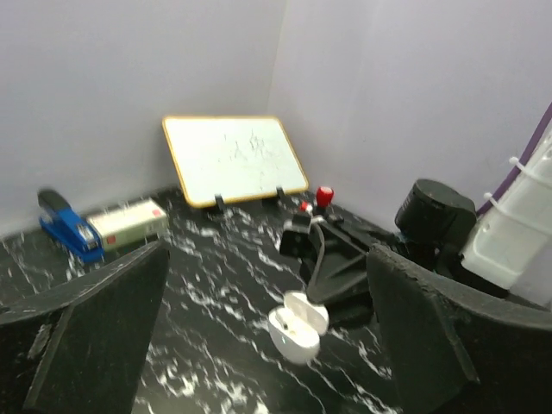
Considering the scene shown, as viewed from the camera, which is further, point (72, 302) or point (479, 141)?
point (479, 141)

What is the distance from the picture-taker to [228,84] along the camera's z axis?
2.570 ft

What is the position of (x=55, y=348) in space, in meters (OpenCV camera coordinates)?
(-0.047, 0.031, 0.074)

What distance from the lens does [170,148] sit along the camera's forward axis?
0.67 m

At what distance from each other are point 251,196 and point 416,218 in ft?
1.32

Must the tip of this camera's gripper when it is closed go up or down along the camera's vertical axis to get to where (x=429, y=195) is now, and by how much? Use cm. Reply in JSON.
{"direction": "up", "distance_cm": 3.3}

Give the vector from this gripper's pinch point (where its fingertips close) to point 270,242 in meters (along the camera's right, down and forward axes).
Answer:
(0.003, 0.042, 0.473)

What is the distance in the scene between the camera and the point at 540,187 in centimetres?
29.9

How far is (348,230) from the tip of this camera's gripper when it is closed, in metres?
0.23

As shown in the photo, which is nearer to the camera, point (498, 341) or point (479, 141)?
point (498, 341)

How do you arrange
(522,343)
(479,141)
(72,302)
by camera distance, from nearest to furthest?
(522,343) → (72,302) → (479,141)

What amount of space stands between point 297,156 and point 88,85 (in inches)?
20.02

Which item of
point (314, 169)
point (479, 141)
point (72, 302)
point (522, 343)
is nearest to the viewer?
point (522, 343)

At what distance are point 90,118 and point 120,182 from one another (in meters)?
0.14

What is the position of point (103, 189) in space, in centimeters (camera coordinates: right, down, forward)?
(-32.4, -3.9, 65.7)

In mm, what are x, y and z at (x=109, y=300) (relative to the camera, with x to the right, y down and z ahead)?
(-47, 27, 98)

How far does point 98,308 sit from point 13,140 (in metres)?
0.55

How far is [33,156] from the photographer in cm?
53.4

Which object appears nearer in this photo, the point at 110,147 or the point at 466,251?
the point at 466,251

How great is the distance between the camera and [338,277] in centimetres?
30.8

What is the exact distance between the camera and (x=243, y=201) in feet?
2.42

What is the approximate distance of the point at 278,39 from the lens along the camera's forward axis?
82.8 cm

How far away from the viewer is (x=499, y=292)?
335mm

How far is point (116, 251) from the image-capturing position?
531 millimetres

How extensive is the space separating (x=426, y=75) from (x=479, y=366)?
682mm

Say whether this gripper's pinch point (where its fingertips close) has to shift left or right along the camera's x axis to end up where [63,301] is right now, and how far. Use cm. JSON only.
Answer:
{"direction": "left", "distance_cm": 4.9}

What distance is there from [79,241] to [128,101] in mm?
277
